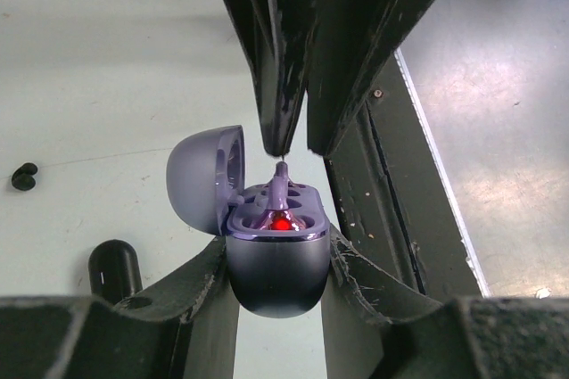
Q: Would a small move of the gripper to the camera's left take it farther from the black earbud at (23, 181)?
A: no
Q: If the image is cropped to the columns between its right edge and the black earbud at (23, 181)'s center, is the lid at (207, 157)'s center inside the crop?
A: yes
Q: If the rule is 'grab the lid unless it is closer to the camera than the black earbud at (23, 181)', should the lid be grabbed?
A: no
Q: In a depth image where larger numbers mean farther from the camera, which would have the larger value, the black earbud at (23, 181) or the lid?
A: the black earbud
